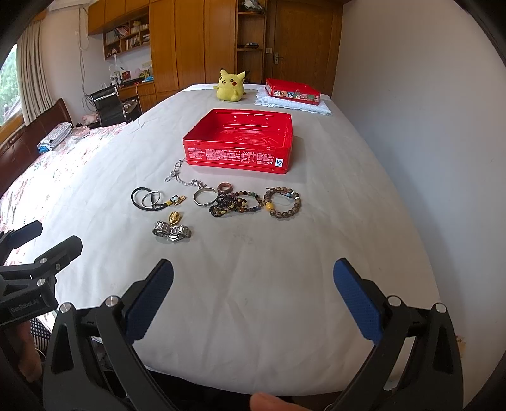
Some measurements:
Would you say the jewelry at x=285, y=192 is wider than 4 inches?
Answer: no
From the camera's point of view, is the jewelry at x=285, y=192 or the yellow Pikachu plush at x=229, y=89 farther away?
Answer: The yellow Pikachu plush is the more distant one.
